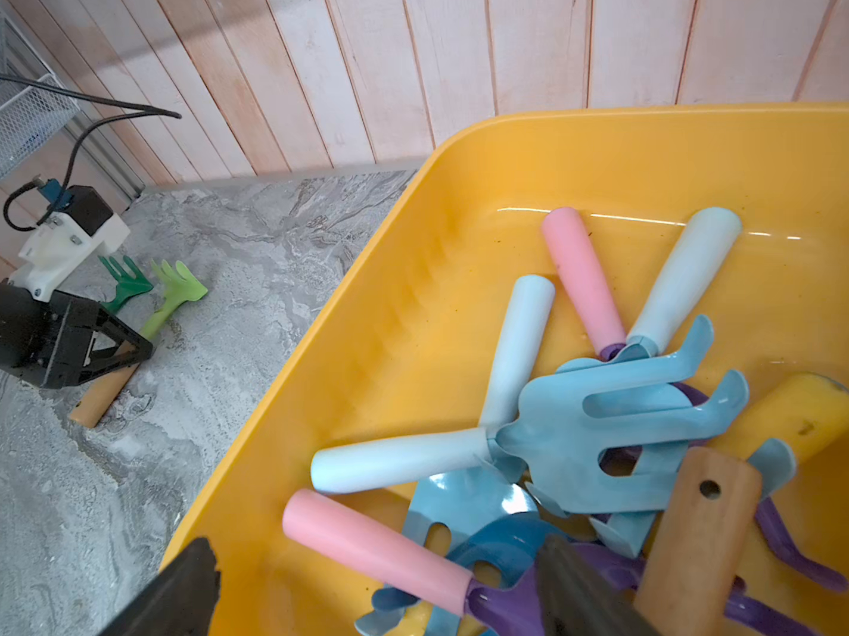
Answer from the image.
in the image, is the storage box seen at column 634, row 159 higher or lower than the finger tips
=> higher
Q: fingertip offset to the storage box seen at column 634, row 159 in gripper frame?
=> 15.8 centimeters right, then 6.7 centimeters up, then 20.8 centimeters forward
